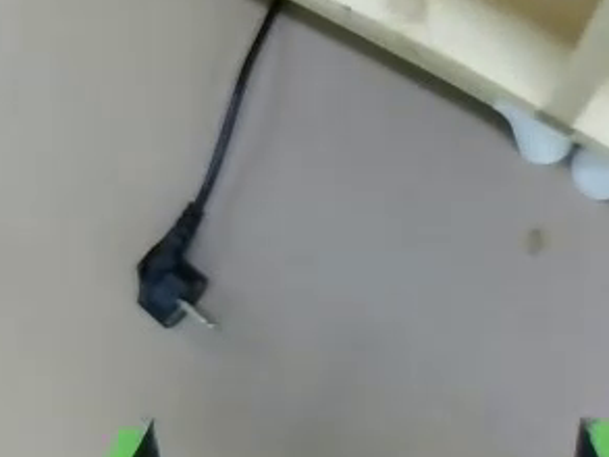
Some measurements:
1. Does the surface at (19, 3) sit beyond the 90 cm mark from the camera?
No.
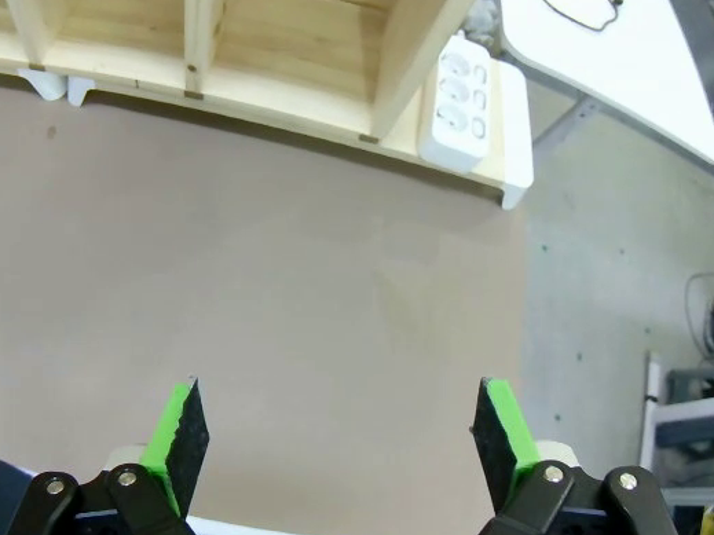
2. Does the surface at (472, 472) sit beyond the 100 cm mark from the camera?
No.
